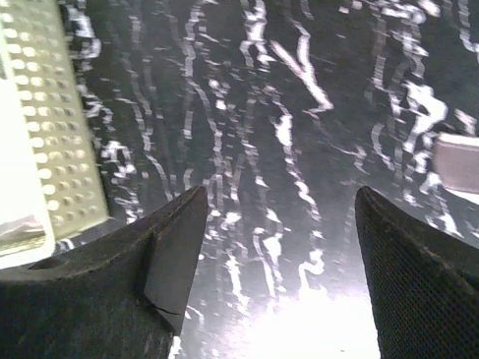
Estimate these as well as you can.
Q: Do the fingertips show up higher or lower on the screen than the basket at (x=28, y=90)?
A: Lower
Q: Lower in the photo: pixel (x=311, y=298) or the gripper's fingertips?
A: Pixel (x=311, y=298)
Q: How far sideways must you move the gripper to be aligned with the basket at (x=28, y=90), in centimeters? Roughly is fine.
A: Left by 24 centimeters
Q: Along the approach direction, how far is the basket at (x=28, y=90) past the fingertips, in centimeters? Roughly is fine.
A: 18 centimeters
